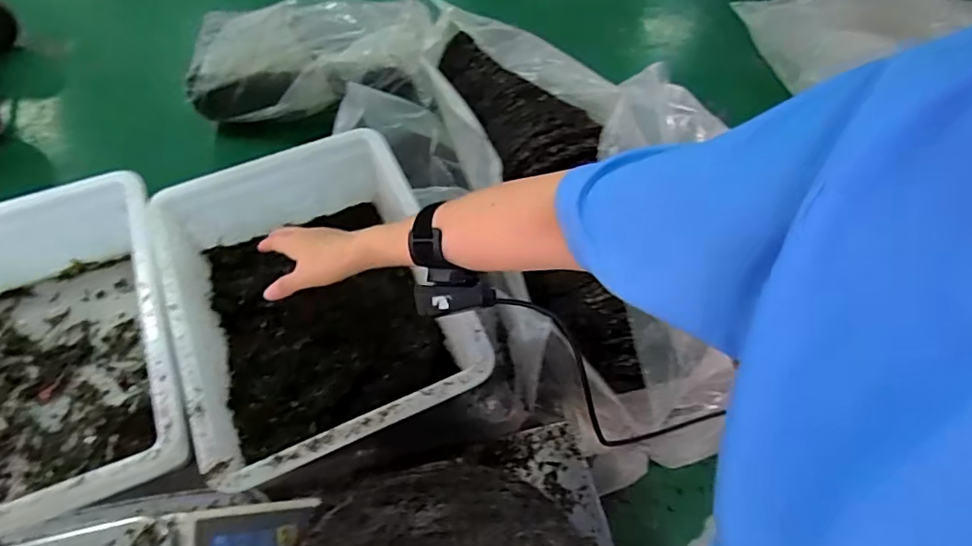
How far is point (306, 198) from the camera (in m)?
0.575
